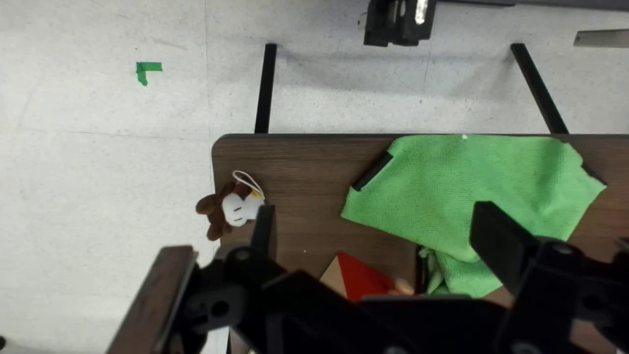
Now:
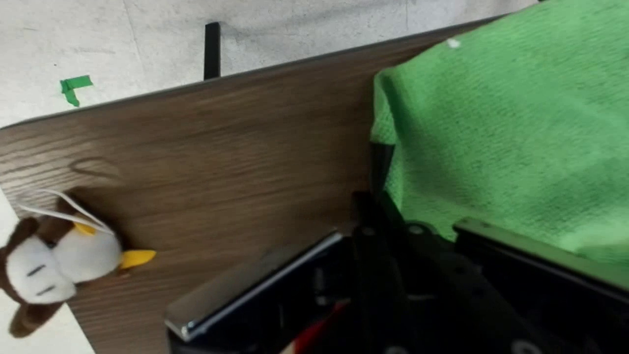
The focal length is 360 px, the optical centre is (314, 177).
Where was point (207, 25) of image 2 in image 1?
[267, 45]
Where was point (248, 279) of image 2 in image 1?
on the gripper
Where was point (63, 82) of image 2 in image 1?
[138, 64]
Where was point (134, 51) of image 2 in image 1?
[203, 52]
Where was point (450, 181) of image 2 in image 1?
[431, 207]
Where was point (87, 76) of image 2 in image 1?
[160, 63]
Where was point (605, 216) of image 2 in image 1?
hidden
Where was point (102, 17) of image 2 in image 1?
[184, 20]
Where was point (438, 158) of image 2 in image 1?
[427, 196]
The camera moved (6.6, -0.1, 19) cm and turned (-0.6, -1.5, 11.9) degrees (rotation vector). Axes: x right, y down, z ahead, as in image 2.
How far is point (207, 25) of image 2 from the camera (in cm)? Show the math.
Match in image 1: (267, 45)
Lens distortion: small
Corrected for the turn = (267, 45) rotated by (0.6, 1.5, -11.9) degrees = (250, 53)
Disparity in x = 250 - 207 = 43 px
Pixels from centre = 250 - 314 = -64 px
Depth = (focal length * move right - pixels from centre * move ahead) / disparity = (360 * 6.6 - (-64) * 19) / 43 = (2376 - (-1216)) / 43 = 3592 / 43 = 83.5 cm
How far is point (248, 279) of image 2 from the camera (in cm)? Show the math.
Match in image 1: it moves with the camera, so can't triangulate
Estimated depth: about 10.0 cm
